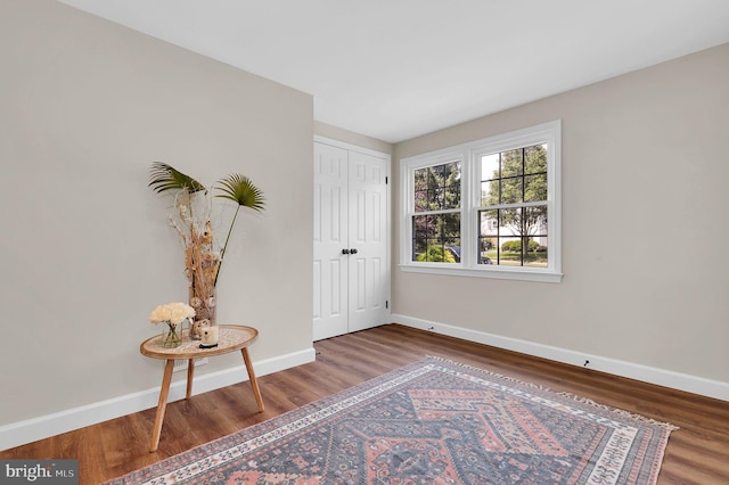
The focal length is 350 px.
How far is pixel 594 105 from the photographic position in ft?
10.0

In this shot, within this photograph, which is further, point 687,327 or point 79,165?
point 687,327

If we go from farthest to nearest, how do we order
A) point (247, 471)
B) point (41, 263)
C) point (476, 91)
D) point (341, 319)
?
point (341, 319) > point (476, 91) > point (41, 263) > point (247, 471)

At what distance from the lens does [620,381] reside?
9.12ft

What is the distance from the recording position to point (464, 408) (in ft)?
7.64

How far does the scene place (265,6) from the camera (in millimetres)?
2086

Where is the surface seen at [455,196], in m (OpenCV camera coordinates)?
(1.09, -0.56, 4.20)

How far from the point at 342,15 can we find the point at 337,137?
2.00 metres

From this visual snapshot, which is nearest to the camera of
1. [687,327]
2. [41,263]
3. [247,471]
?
[247,471]

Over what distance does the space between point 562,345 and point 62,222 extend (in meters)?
3.99

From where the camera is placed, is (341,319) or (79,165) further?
(341,319)

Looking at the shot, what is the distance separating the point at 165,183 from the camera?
245 cm

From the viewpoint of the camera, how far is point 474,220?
3.96 m

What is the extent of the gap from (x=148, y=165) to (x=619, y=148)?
367 centimetres

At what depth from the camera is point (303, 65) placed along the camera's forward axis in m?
2.77

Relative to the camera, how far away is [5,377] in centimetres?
189

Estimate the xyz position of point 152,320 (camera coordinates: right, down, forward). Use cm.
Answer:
(-121, 45, 199)

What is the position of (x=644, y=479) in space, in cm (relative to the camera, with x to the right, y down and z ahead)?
(131, 111, 163)

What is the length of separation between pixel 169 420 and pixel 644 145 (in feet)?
13.2

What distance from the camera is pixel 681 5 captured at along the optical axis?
2.05 meters

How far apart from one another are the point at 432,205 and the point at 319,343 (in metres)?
2.19

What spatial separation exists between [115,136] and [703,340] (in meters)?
4.34

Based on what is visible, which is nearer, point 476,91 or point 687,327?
point 687,327
